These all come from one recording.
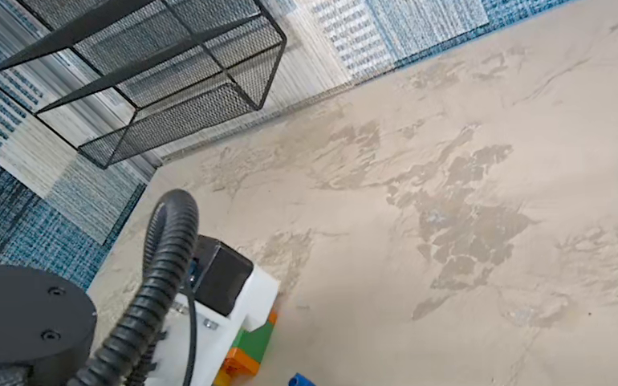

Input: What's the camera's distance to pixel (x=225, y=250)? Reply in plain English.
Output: Close to 11.6 inches.
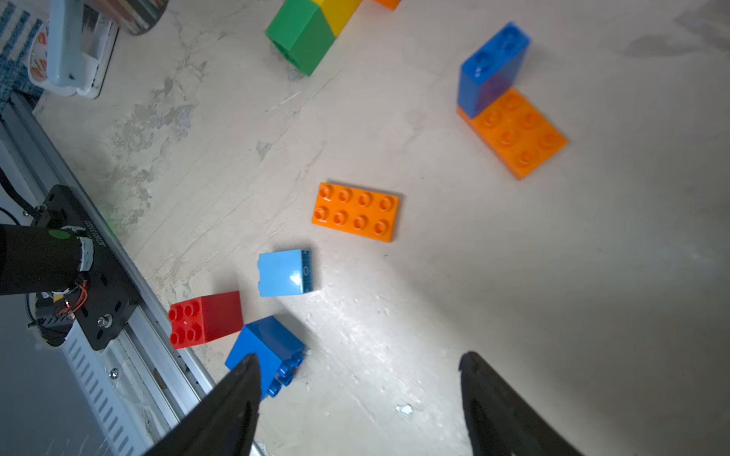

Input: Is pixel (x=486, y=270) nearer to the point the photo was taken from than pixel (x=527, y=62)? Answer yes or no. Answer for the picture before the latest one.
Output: Yes
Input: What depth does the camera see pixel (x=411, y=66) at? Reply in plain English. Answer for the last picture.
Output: Close to 7.9 inches.
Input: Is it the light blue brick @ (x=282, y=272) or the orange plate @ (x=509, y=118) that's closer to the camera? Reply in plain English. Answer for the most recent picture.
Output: The orange plate is closer.
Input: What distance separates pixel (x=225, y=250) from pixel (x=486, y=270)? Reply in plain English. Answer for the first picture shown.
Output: The distance is about 8.3 inches.
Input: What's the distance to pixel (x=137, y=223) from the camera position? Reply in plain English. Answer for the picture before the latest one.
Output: Roughly 34.5 inches from the viewpoint.
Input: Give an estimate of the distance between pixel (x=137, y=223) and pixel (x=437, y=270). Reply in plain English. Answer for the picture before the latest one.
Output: Straight line: 22.7 inches.
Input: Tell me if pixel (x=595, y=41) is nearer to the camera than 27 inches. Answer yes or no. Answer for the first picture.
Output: Yes
